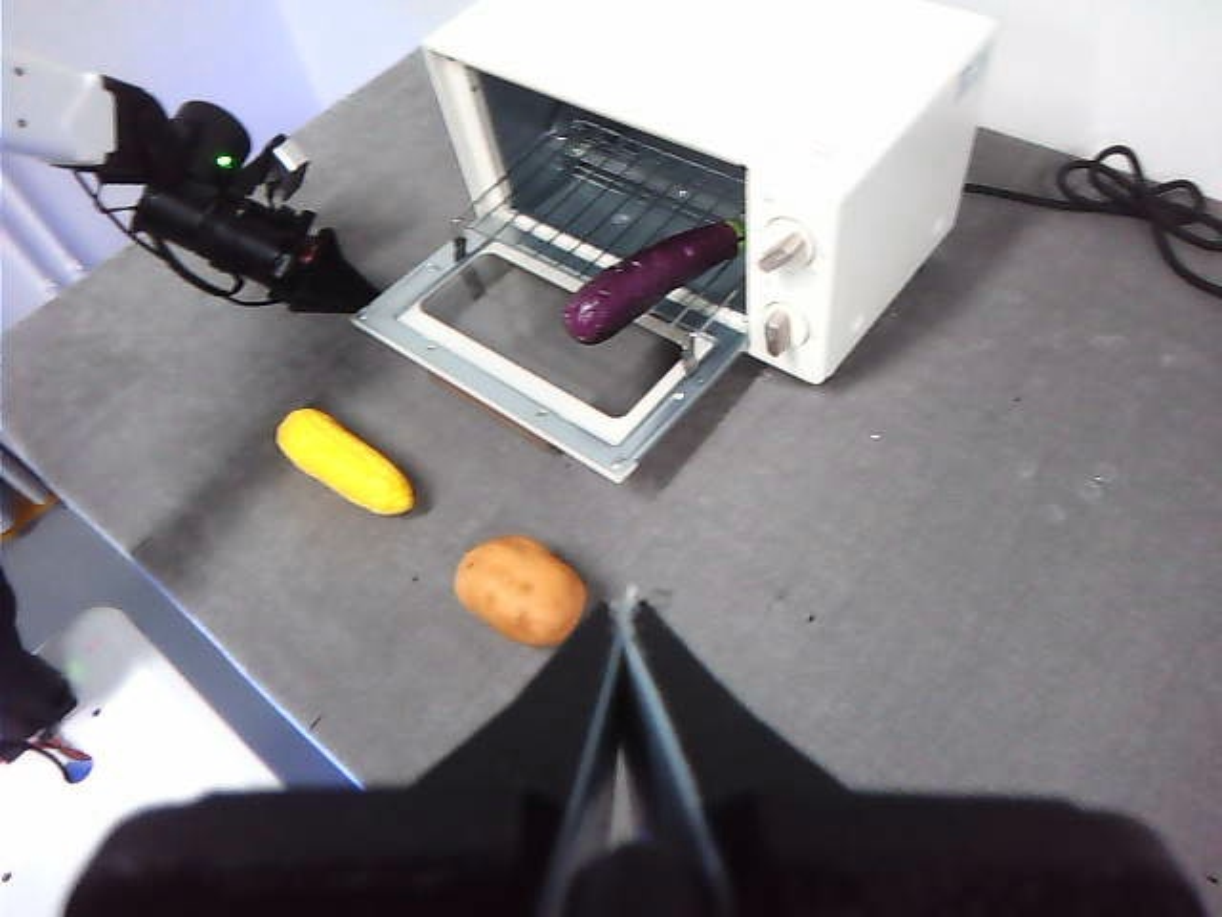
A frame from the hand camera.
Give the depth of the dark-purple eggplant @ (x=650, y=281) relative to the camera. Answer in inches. 23.7
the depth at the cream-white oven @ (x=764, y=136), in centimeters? 53.4
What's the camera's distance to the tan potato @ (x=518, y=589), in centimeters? 54.3
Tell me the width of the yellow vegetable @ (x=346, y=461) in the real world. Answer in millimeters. 44
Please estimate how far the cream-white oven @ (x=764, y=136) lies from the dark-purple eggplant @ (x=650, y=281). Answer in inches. 4.8
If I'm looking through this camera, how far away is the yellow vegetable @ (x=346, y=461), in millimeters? 641
